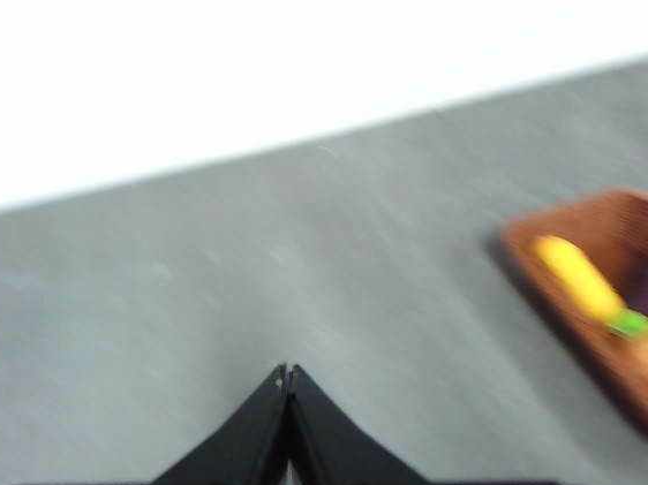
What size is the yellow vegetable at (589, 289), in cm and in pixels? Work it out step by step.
Actual size ~ 12.3 cm
Edge pixels: (546, 236), (613, 319)
Size in pixels = sqrt((613 - 546)**2 + (319 - 236)**2) = 107 px
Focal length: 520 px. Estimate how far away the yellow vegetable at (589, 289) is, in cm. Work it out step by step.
Depth = focal length * actual size / size in pixels = 520 * 12.3 / 107 = 59.8 cm
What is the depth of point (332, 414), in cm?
10.2
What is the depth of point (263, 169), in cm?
78.5
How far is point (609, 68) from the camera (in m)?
0.907
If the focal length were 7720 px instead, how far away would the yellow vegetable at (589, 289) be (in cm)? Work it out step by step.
Depth = focal length * actual size / size in pixels = 7720 * 12.3 / 107 = 887.4 cm
